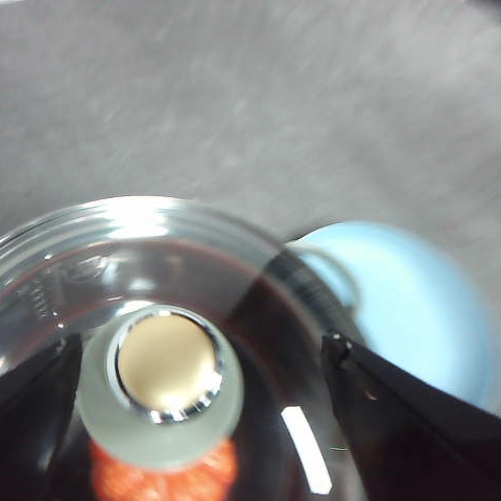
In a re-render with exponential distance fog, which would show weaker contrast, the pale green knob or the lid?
the lid

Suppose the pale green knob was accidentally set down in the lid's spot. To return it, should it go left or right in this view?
right

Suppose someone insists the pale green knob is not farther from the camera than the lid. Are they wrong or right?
right

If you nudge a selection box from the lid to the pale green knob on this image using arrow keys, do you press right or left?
right

